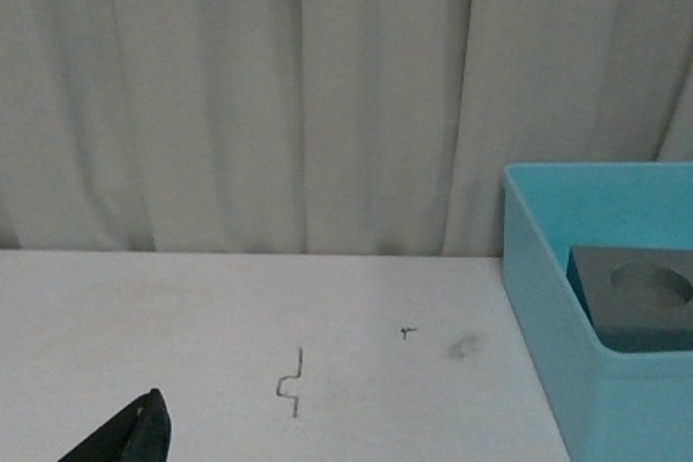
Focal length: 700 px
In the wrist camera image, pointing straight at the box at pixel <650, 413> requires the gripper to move down.
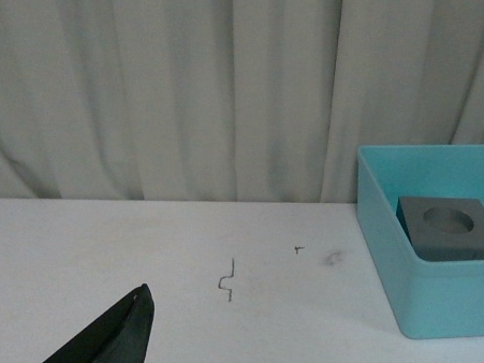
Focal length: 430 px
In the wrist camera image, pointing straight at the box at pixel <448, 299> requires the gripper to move down.
